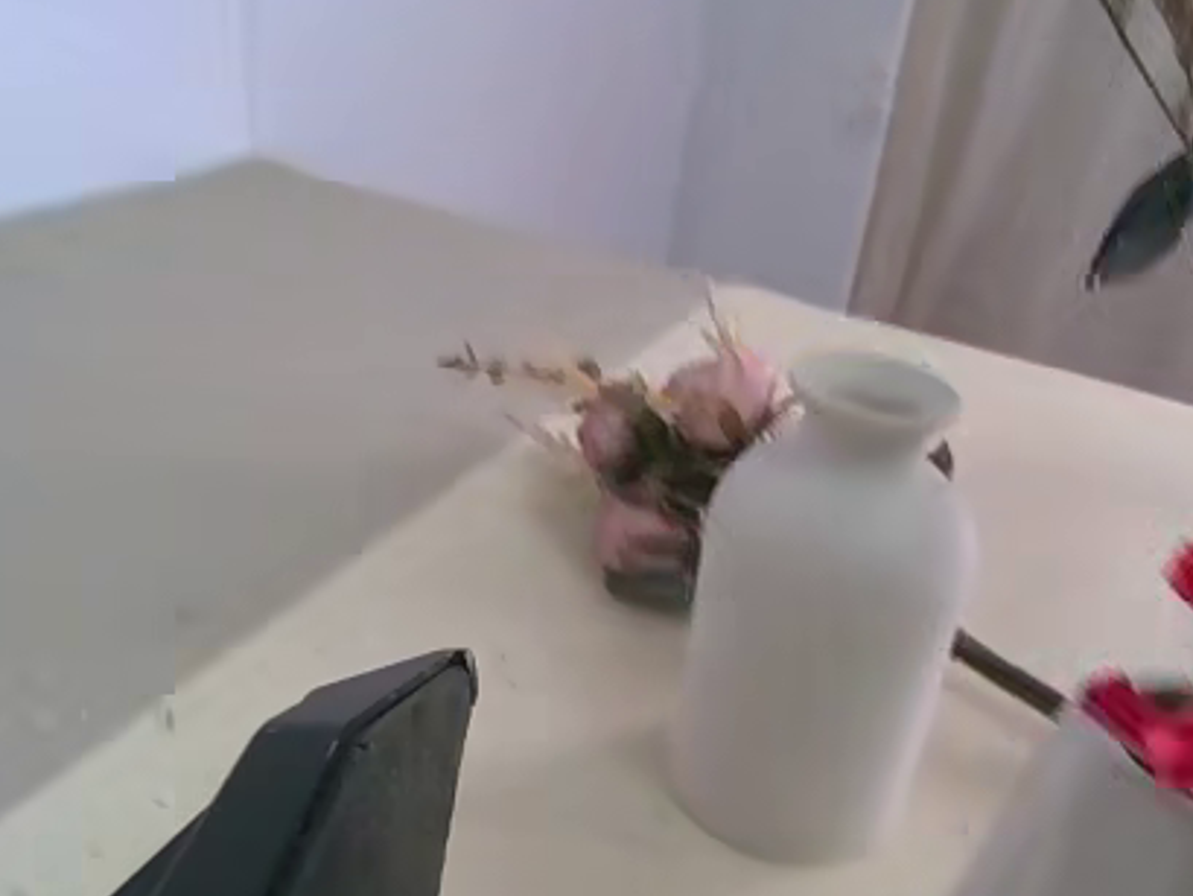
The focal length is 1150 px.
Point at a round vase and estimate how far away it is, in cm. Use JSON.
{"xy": [835, 529], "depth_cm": 28.9}
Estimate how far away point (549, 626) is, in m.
0.42
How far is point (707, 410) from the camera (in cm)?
42.7
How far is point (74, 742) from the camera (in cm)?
33.5
